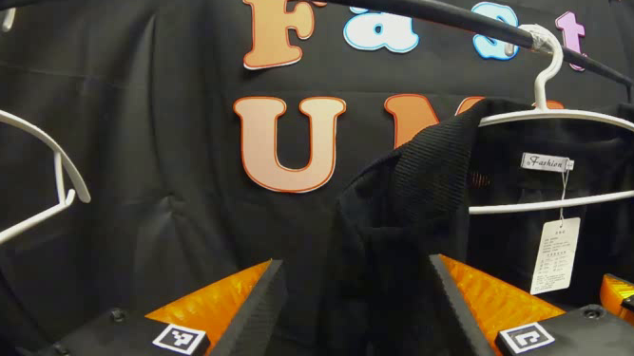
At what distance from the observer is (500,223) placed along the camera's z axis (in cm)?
24.8

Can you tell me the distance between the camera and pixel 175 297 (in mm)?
889

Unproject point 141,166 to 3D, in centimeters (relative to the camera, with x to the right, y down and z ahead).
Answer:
(-55.5, -1.5, 84.7)

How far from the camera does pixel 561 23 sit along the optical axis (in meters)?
0.806

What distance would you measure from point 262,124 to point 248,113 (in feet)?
0.210

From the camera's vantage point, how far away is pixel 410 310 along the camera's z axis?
0.773ft

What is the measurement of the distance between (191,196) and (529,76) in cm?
128.1

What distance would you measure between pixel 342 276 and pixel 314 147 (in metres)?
0.688

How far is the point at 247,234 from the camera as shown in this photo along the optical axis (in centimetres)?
101.9

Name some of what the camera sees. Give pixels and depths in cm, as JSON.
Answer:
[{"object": "black jacket", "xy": [405, 272], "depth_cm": 24.4}]

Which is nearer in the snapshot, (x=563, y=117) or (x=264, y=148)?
(x=563, y=117)

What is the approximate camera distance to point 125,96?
773 millimetres

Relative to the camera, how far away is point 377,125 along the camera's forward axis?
0.904m

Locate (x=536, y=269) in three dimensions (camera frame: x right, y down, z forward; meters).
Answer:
(0.213, 0.118, 0.238)

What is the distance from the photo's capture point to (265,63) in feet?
2.983

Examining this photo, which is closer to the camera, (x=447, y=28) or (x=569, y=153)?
(x=569, y=153)

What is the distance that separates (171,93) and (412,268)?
96.4cm
